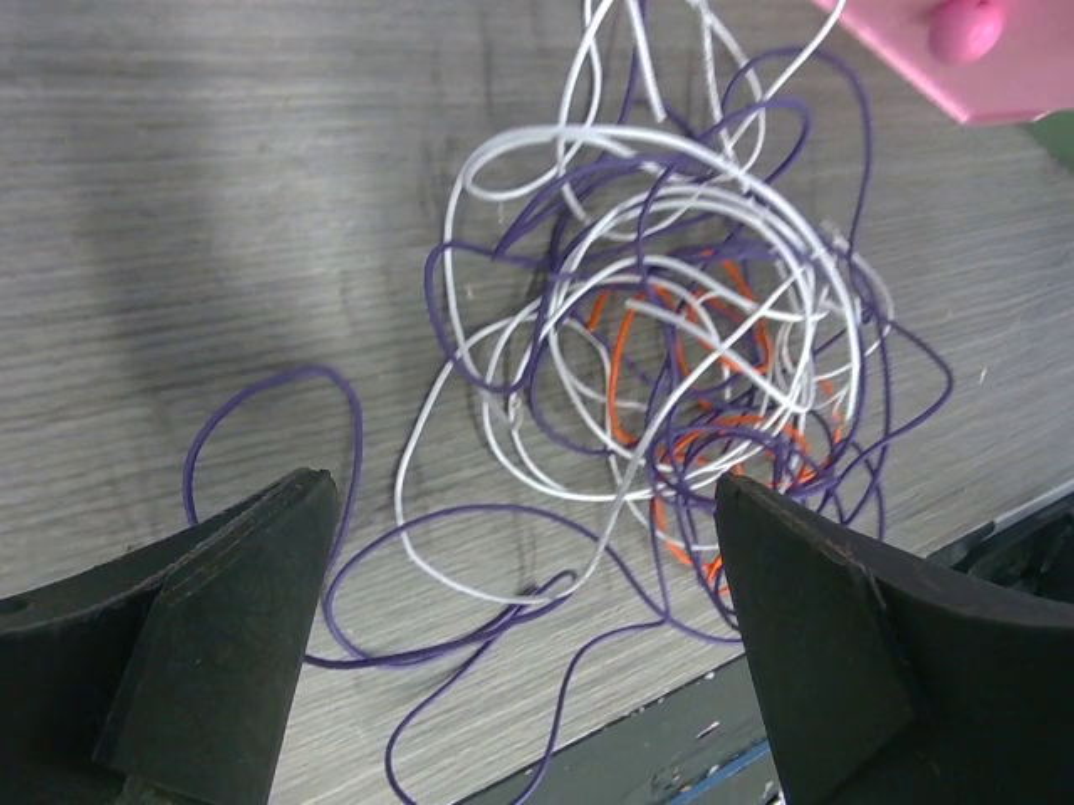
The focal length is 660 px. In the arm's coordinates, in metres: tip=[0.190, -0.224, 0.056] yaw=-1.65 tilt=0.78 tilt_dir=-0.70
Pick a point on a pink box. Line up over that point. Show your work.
Pink box: pixel (1019, 83)
Where the gripper would land: (446, 435)
Error right in the picture: about 0.199 m
Error up in the picture: about 0.105 m
Picture right, in the arm's axes = (cos(yaw), sin(yaw)) = (cos(-1.65), sin(-1.65)) = (-0.079, -0.997)
Picture up, in the arm's axes = (-sin(yaw), cos(yaw)) = (0.997, -0.079)
Move = error right * picture right + error up * picture up = 0.199 * (-0.079, -0.997) + 0.105 * (0.997, -0.079) = (0.089, -0.207) m
Goal = tip + move = (0.190, -0.224) + (0.089, -0.207) = (0.279, -0.431) m
Length of the move = sqrt(0.089^2 + (-0.207)^2) = 0.225 m
Lined up to begin with (within 0.02 m)? 0.225 >= 0.02, so no
